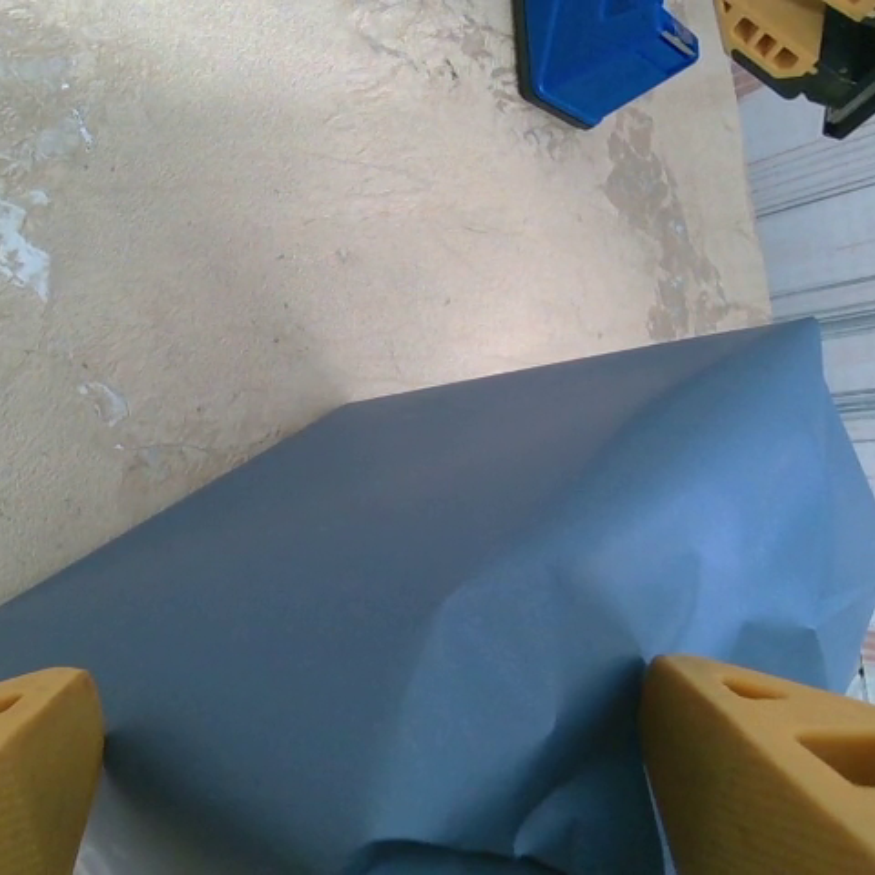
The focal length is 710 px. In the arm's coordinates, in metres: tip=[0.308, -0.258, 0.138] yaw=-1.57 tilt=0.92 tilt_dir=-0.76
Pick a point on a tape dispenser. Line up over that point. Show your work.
Tape dispenser: pixel (602, 46)
Where the gripper would land: (363, 692)
Error right in the image ≈ 0.210 m
Error up in the image ≈ 0.246 m
Image right, in the arm's axes = (cos(yaw), sin(yaw)) = (cos(-1.57), sin(-1.57)) = (0.001, -1.000)
Image up, in the arm's axes = (-sin(yaw), cos(yaw)) = (1.000, 0.001)
Move = error right × image right + error up × image up = 0.210 × (0.001, -1.000) + 0.246 × (1.000, 0.001) = (0.246, -0.210) m
Target = tip + move = (0.308, -0.258) + (0.246, -0.210) = (0.554, -0.468) m
Distance to move = √(0.246² + (-0.210)²) = 0.323 m
Lined up already (within 0.02 m)? 0.323 ≥ 0.02, so no
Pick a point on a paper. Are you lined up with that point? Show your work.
Paper: pixel (474, 602)
Where the gripper would land: (363, 692)
Error right in the image ≈ 0.003 m
Error up in the image ≈ 0.012 m
Image right, in the arm's axes = (cos(yaw), sin(yaw)) = (cos(-1.57), sin(-1.57)) = (0.001, -1.000)
Image up, in the arm's axes = (-sin(yaw), cos(yaw)) = (1.000, 0.001)
Move = error right × image right + error up × image up = 0.003 × (0.001, -1.000) + 0.012 × (1.000, 0.001) = (0.012, -0.003) m
Target = tip + move = (0.308, -0.258) + (0.012, -0.003) = (0.320, -0.261) m
Distance to move = √(0.012² + (-0.003)²) = 0.012 m
Lined up (within 0.02 m)? 0.012 < 0.02, so yes
